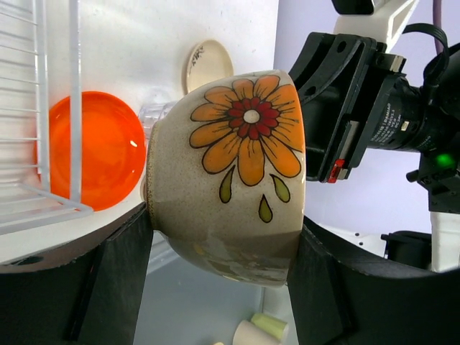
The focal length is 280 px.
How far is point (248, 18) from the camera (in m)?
0.635
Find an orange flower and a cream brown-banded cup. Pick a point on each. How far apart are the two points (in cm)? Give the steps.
Orange flower: pixel (253, 118), depth: about 11.1 cm
Cream brown-banded cup: pixel (226, 183), depth: about 10.7 cm
Difference in the image plane: about 2.8 cm
Depth difference = 11.1 - 10.7 = 0.4 cm
Total distance = sqrt(difference in the image plane^2 + depth difference^2) = sqrt(2.8^2 + 0.4^2) = 2.8 cm
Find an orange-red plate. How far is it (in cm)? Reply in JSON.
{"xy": [113, 139], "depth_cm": 38.1}
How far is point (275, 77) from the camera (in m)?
0.121
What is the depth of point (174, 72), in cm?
46.7
